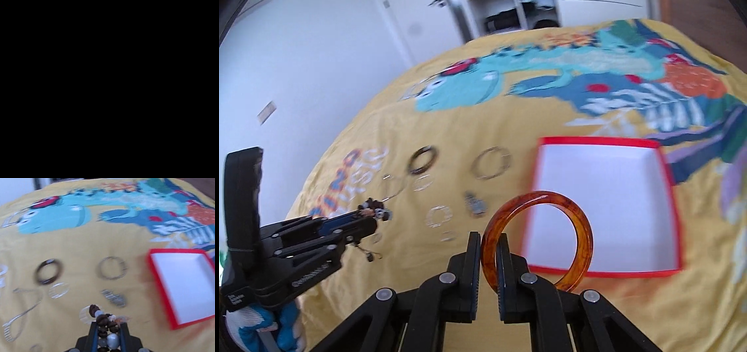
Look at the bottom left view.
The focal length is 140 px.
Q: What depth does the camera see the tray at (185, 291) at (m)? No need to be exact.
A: roughly 0.30 m
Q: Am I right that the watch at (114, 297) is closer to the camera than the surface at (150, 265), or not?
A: yes
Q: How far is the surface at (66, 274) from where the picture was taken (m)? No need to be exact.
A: roughly 0.33 m
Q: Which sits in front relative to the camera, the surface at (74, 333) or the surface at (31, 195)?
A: the surface at (74, 333)
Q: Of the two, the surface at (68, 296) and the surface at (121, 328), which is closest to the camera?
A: the surface at (121, 328)
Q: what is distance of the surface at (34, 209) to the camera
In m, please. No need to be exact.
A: roughly 0.63 m
